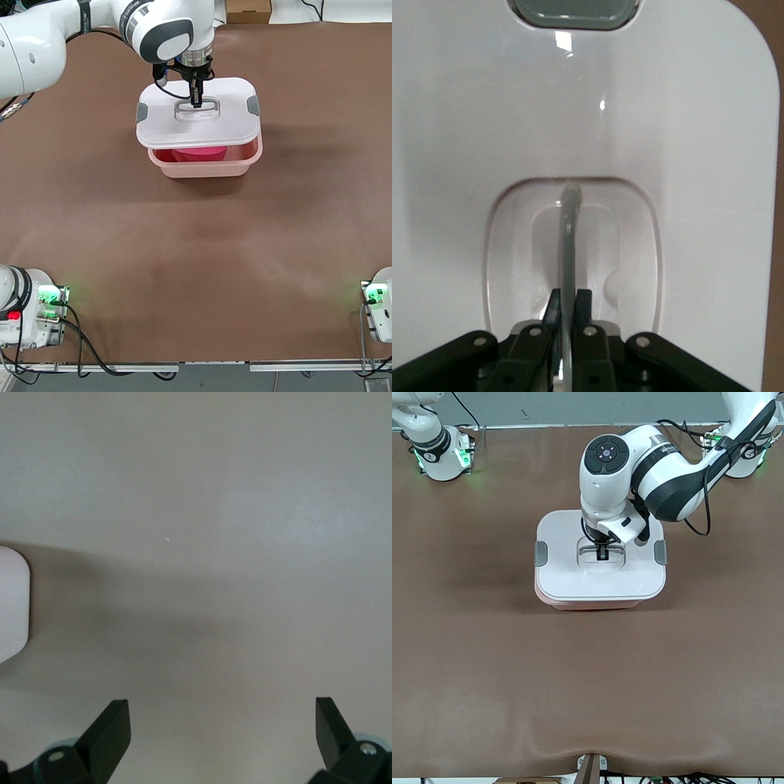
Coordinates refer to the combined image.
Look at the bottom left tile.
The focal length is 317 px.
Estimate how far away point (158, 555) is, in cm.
54.8
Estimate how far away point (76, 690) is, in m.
0.587
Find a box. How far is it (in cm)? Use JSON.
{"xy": [3, 608], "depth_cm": 47.6}
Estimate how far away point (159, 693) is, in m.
0.585
